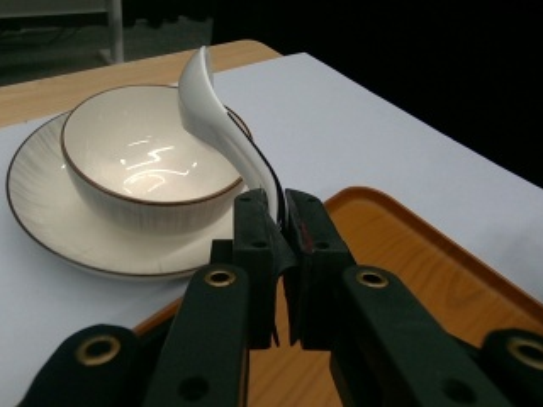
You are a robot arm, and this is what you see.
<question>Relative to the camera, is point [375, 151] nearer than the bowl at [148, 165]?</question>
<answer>Nope</answer>
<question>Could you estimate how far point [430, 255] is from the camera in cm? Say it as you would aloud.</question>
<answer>Thirty-one centimetres</answer>
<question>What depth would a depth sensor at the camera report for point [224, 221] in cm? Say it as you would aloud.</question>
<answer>Twenty-six centimetres</answer>
